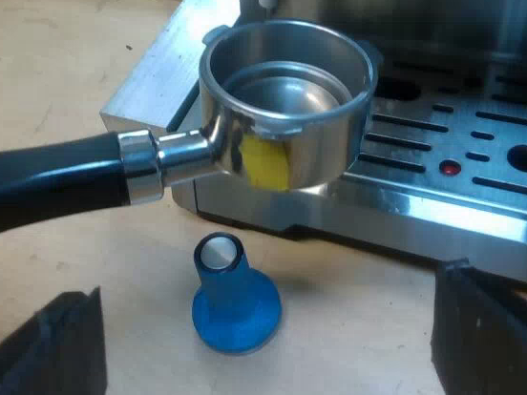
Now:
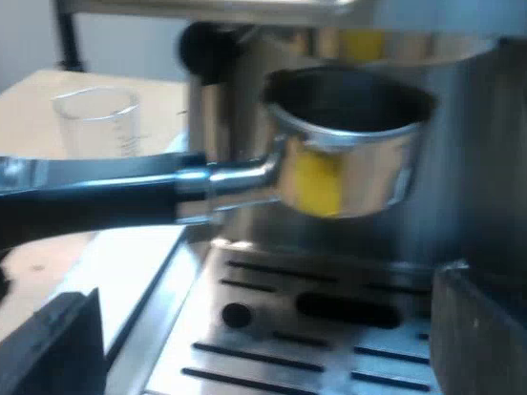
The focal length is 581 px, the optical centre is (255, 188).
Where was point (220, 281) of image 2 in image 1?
hidden
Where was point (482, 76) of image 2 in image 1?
out of view
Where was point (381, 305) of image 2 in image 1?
[404, 82]
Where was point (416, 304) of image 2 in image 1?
[437, 81]
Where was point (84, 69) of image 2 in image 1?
out of view
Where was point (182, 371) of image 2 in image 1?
hidden
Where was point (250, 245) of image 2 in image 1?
hidden
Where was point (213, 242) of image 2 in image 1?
hidden
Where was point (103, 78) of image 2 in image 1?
out of view
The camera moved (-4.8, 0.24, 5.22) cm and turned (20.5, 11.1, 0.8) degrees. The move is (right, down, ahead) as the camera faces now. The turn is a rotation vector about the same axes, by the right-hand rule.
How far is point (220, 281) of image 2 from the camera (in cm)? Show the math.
In image 1: hidden, so can't triangulate
Estimated depth ~ 32.8 cm
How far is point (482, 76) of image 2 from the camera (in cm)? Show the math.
In image 1: out of view, so can't triangulate
Estimated depth ~ 27.8 cm
